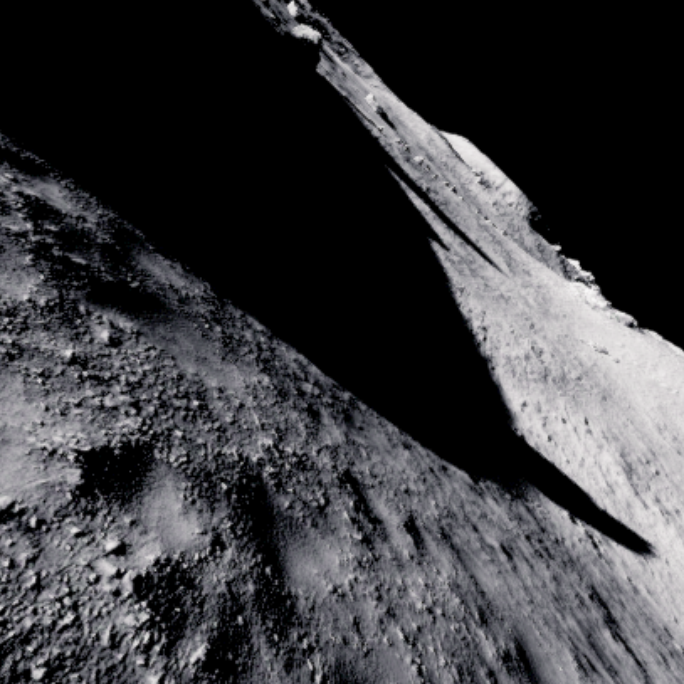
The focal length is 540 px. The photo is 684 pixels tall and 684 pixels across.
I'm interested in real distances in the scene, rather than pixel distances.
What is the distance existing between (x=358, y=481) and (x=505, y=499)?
9.68m

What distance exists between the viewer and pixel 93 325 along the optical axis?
173 inches

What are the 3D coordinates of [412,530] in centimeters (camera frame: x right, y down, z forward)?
(89, 234, 643)

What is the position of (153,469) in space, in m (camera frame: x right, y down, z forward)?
(-1.16, 0.81, 3.46)

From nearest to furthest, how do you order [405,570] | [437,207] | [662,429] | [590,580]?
[405,570], [590,580], [662,429], [437,207]

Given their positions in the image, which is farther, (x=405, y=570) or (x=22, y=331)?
(x=405, y=570)

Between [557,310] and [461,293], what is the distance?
3303cm

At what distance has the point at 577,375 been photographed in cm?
4481

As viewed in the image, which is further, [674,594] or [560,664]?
[674,594]

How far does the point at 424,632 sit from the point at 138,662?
9.48 ft

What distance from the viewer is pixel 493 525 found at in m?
10.8

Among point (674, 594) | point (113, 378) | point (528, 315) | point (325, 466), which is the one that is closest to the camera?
point (113, 378)

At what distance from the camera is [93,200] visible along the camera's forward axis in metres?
6.74

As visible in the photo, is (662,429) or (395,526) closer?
(395,526)

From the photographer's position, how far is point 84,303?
458cm

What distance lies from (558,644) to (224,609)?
644cm

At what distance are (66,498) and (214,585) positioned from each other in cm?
90

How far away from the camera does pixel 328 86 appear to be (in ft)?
239

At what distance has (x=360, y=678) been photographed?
327cm

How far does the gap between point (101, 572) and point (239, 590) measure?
0.85m

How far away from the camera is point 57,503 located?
271 centimetres

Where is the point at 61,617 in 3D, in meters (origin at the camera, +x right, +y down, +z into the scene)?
(-1.13, 1.13, 2.23)

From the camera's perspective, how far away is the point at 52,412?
10.6ft
